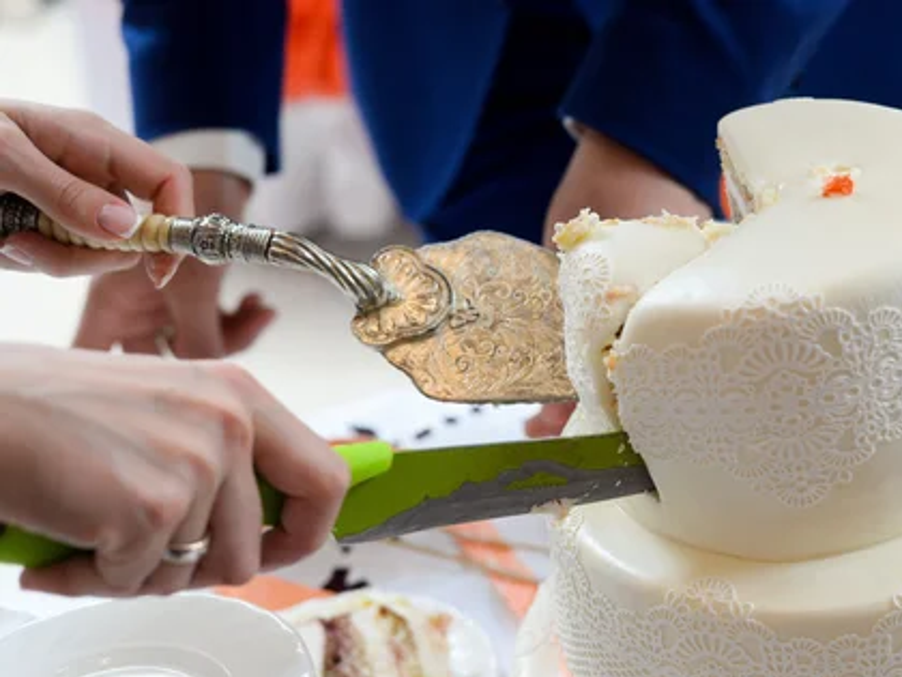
Operator: Estimate depth: the slice of cake at (379, 665).
1. 53.9cm
2. 110.8cm
3. 12.8cm
4. 26.2cm
Robot: 2
Operator: How far does the camera sit from the middle cake tier at (849, 620)?
1. 45.7cm
2. 85.6cm
Robot: 2
Operator: I'm wondering how far the slice of cake at (379, 665) is from the shirt cuff at (217, 151).
1. 22.4cm
2. 34.4cm
Robot: 2
